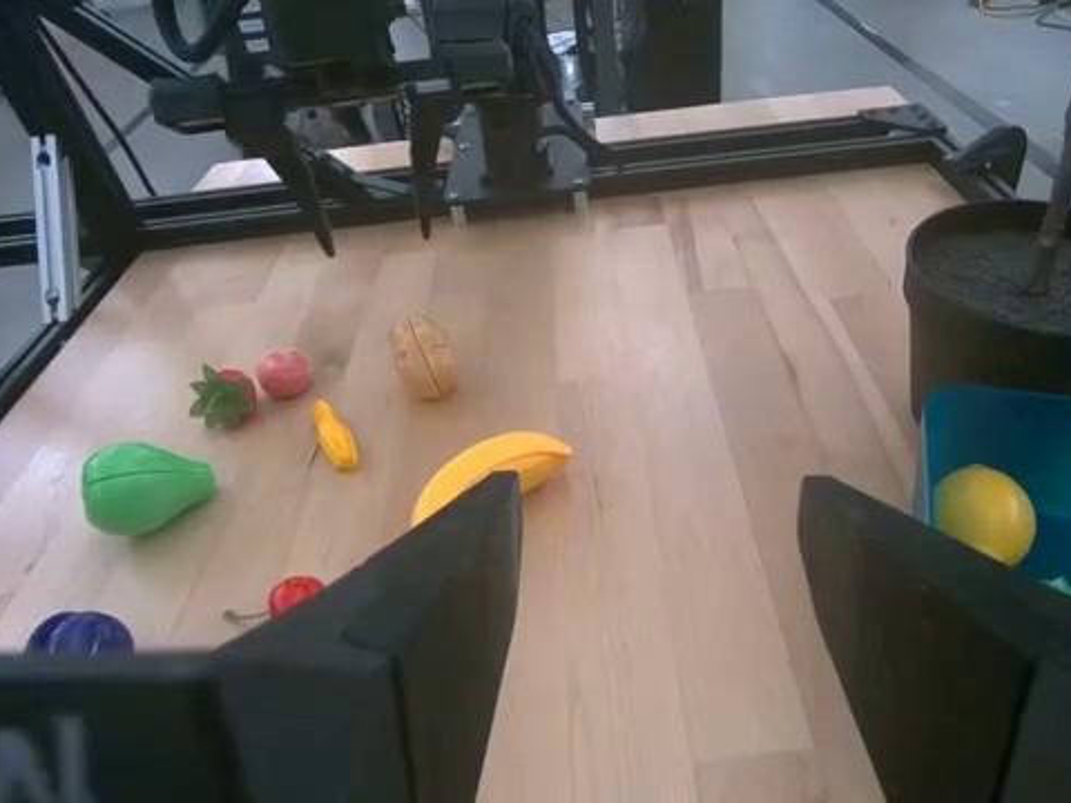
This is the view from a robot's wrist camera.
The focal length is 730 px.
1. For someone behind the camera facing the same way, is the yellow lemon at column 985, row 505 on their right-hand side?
Yes
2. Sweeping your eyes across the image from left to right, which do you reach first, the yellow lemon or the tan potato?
The tan potato
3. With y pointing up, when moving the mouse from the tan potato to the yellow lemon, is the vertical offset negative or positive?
Negative
